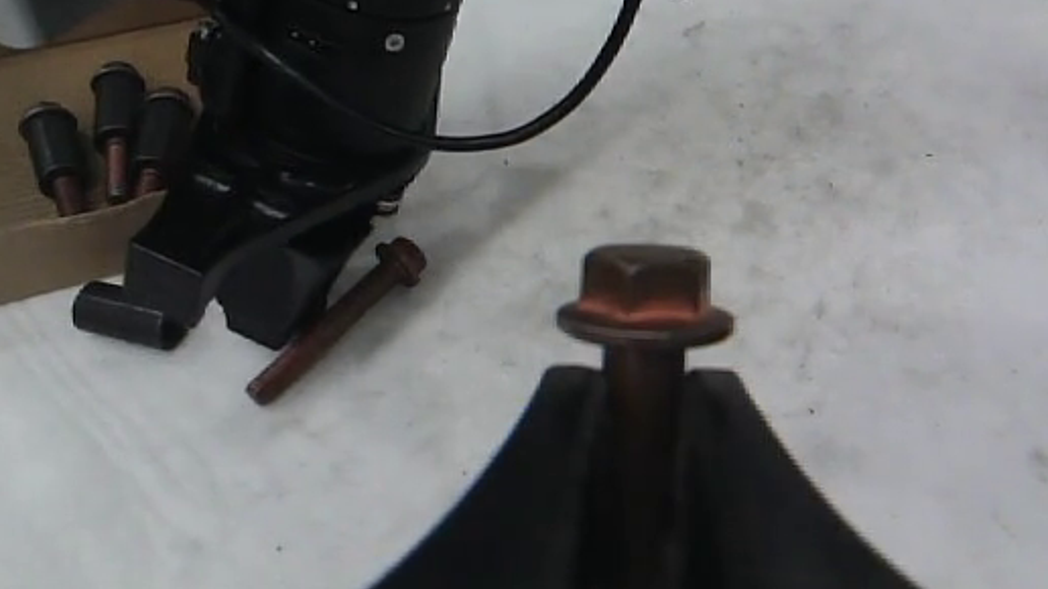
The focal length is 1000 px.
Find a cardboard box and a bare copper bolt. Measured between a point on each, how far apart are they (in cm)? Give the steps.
Cardboard box: at (35, 254), depth ≈ 35.3 cm
Bare copper bolt: at (401, 265), depth ≈ 36.1 cm
Gap in the image plane ≈ 12.5 cm
Depth gap = 36.1 - 35.3 = 0.8 cm
Total distance = √(gap in the image plane² + depth gap²) = √(12.5² + 0.8²) = 12.5 cm
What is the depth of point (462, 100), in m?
0.444
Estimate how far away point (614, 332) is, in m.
0.105
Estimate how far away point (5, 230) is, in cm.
34.2
